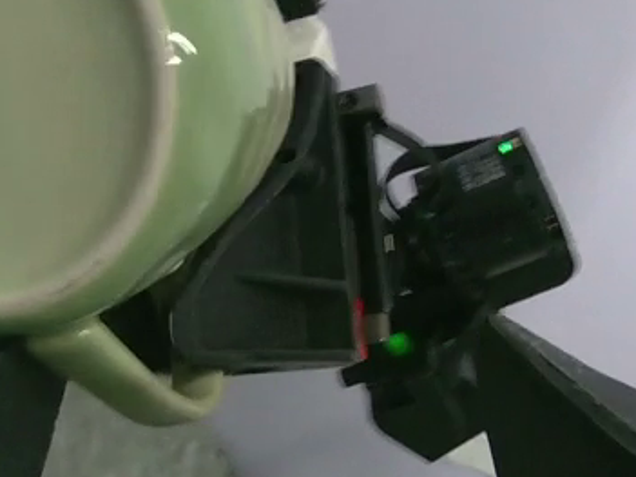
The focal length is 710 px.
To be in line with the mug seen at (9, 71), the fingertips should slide 0.032 metres to the left.
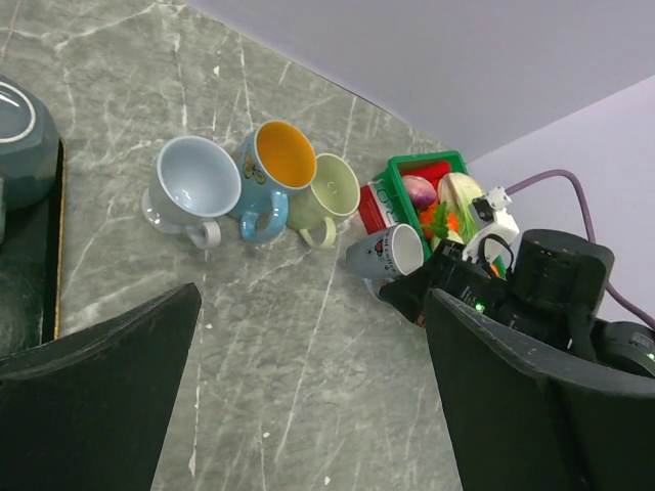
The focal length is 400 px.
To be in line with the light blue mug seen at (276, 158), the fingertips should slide 0.058 metres to the left.
